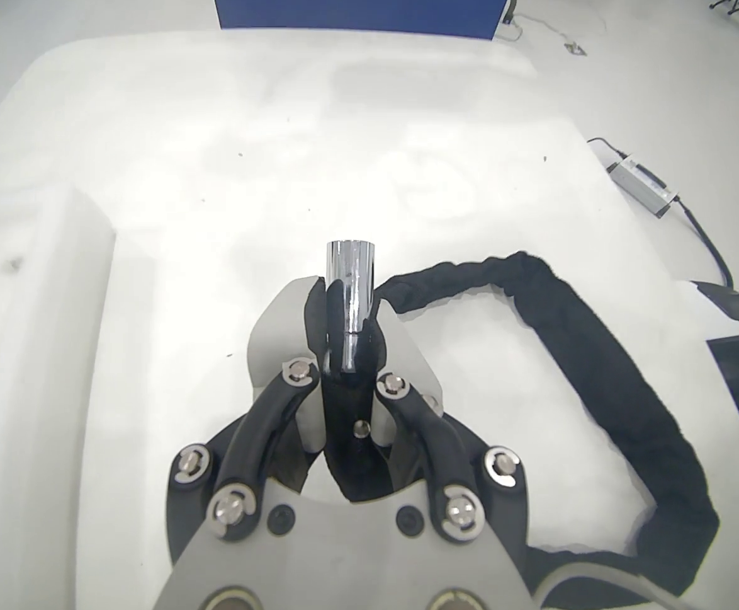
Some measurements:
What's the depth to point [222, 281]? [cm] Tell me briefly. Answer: The depth of point [222, 281] is 19.1 cm.
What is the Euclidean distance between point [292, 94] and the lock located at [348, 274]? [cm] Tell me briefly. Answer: From point [292, 94] to the lock located at [348, 274] it is 26.9 cm.
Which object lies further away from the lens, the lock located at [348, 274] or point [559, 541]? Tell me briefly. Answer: For the lock located at [348, 274] versus point [559, 541], the deeper object is point [559, 541].
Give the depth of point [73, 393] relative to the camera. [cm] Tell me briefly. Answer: The estimated depth of point [73, 393] from the camera is 13.9 cm.
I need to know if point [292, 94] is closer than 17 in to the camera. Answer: Yes
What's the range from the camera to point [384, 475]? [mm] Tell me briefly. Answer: The z-distance from the camera to point [384, 475] is 104 mm.
